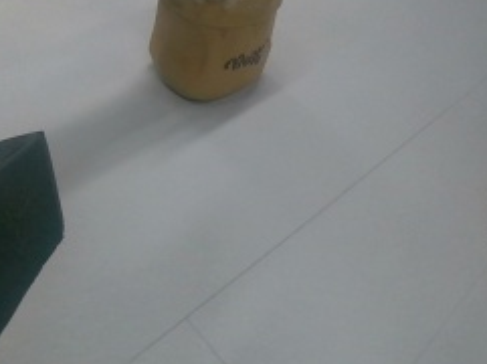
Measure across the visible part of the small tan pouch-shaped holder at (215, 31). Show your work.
True span ≈ 7.4 cm
Opposite edges: (157, 16), (271, 28)
Apparent span = √((271 - 157)² + (28 - 16)²) = 115 px
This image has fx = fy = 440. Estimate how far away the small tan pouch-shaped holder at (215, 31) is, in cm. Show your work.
Depth = focal length · true span / apparent span = 440 · 7.4 / 115 = 28.3 cm
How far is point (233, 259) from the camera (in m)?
0.24
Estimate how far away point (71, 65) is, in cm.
30.7
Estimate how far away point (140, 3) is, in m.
0.37
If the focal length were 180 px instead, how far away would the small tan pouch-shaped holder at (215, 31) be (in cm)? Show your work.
Depth = focal length · true span / apparent span = 180 · 7.4 / 115 = 11.6 cm
